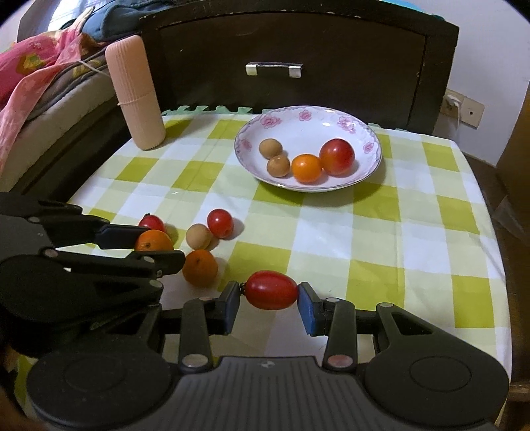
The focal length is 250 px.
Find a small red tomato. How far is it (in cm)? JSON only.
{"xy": [267, 289], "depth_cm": 13.5}
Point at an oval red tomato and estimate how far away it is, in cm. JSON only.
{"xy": [149, 220], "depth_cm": 23.2}
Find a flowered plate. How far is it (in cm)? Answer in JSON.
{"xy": [302, 129], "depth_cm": 33.9}
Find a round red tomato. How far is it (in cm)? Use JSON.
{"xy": [337, 156], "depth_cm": 25.4}
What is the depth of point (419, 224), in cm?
23.6
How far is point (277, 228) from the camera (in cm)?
25.2
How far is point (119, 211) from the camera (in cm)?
28.0
